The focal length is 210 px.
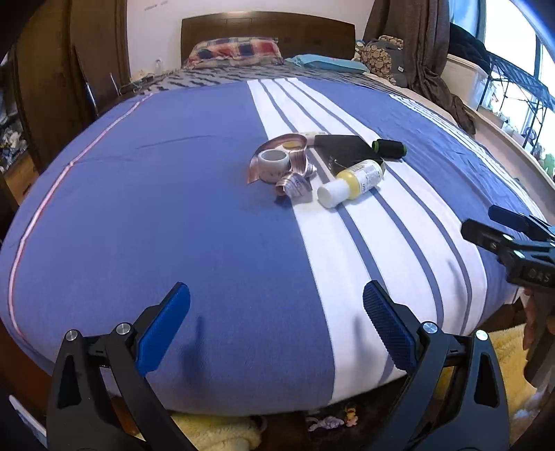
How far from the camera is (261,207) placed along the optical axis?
0.199 metres

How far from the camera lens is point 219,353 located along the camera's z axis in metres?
0.118

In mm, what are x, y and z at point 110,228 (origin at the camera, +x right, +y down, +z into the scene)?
(-175, 5, 172)

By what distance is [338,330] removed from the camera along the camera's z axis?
0.128 m

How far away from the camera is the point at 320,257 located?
16.4cm

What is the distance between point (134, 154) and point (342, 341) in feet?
1.204

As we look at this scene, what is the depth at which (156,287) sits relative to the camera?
0.140 metres

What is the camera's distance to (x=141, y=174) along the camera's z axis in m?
0.236

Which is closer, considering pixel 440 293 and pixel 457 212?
pixel 440 293

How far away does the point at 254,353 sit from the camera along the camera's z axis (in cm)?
12.0

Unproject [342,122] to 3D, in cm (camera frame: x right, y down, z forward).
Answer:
(12.7, -19.9, 37.3)

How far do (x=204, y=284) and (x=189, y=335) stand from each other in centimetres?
3.9

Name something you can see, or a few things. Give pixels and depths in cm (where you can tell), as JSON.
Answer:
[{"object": "wooden headboard", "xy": [267, 24]}, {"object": "white tape roll", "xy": [273, 161], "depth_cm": 21.2}, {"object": "flat black box", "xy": [342, 147], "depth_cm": 25.4}, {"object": "plaid pillow", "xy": [236, 52], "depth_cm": 105.1}, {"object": "yellow bottle", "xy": [352, 183], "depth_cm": 20.2}, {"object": "dark thread spool", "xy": [388, 149]}]

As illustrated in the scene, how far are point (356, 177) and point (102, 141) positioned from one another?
500mm

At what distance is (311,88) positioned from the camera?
0.590 metres

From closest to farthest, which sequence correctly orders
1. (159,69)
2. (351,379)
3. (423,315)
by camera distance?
(351,379), (423,315), (159,69)

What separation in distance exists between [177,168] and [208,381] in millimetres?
236

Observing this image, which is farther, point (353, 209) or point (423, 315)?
point (353, 209)
